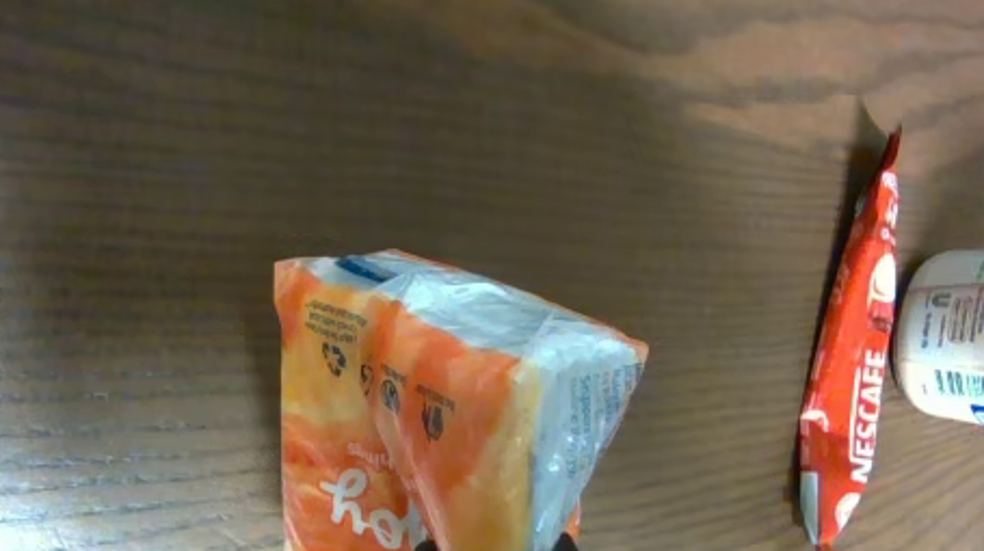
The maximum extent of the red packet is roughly 14 centimeters.
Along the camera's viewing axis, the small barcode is 25 centimeters out.
